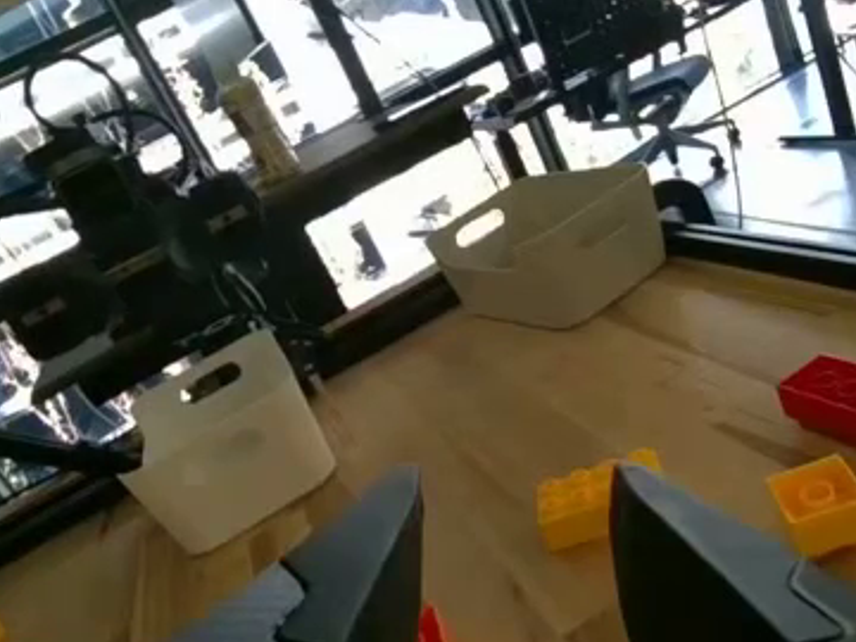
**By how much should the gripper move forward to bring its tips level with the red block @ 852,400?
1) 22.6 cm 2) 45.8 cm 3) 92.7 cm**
1

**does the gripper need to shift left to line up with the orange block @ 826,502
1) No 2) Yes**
1

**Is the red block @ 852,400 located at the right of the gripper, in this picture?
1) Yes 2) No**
1

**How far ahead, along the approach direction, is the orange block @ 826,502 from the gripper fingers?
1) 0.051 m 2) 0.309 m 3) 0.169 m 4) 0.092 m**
3

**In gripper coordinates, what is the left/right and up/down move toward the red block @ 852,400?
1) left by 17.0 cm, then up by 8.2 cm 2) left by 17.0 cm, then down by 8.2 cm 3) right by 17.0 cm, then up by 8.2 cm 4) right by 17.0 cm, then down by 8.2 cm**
4

